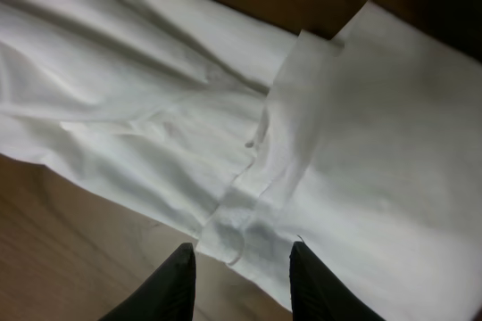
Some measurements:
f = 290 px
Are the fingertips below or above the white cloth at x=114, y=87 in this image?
below
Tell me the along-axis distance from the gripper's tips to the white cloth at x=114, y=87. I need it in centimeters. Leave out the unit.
12.2
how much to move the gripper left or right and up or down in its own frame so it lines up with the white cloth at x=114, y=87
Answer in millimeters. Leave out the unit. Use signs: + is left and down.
(86, -35)
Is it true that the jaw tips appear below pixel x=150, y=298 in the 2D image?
no
